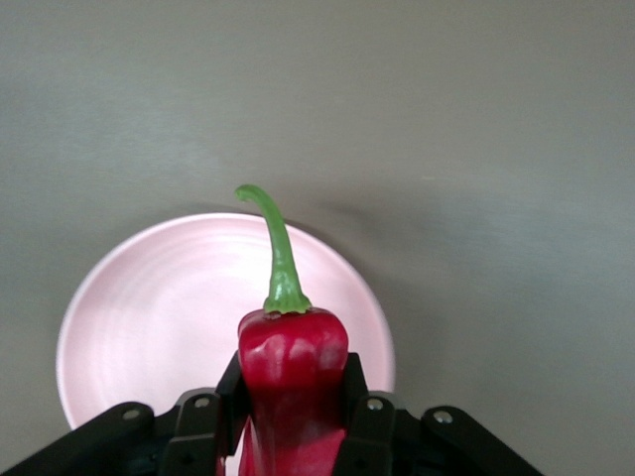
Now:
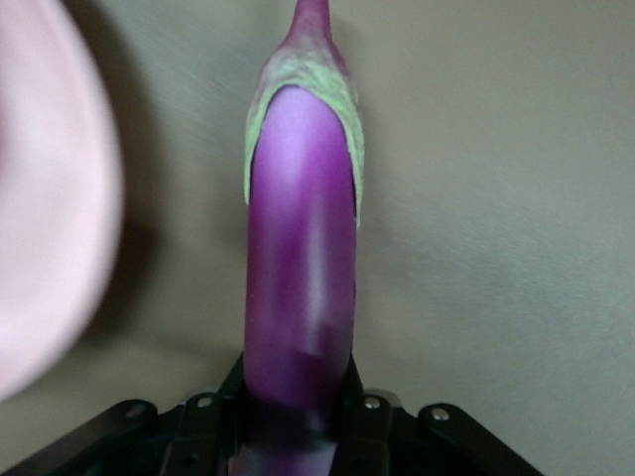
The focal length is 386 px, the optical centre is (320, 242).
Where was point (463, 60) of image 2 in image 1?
[545, 220]
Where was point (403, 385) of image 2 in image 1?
[552, 409]
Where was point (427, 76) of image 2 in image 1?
[527, 234]
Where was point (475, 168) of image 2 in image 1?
[566, 274]
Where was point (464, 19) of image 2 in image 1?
[541, 199]
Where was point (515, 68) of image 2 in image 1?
[575, 215]
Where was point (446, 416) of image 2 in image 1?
on the gripper
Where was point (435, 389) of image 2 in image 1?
[573, 407]
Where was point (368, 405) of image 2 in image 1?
on the gripper
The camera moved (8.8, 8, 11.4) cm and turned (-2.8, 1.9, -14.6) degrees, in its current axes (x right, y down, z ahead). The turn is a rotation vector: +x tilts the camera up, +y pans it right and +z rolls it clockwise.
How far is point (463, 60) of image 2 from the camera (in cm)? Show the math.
Match in image 1: (545, 220)
Lens distortion: small
Without the rotation = (545, 220) rotated by (2.8, -1.9, 14.6) degrees = (529, 257)
Shift in y = 257 - 60 = 197 px
Pixels from centre = 257 - 242 = 15 px
Depth = (focal length · move down - pixels from centre · move ahead) / shift = (386 · 8 - 15 · 11.4) / 197 = (3088 - 171) / 197 = 2917 / 197 = 14.8 cm
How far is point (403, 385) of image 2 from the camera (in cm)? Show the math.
Match in image 1: (552, 409)
Lens distortion: small
Without the rotation = (552, 409) rotated by (2.8, -1.9, 14.6) degrees = (485, 434)
Shift in x = 485 - 403 = 82 px
Pixels from centre = 485 - 320 = 165 px
Depth = (focal length · move right - pixels from centre · move ahead) / shift = (386 · 8.8 - 165 · 11.4) / 82 = (3396.8 - 1881) / 82 = 1515.8 / 82 = 18.5 cm
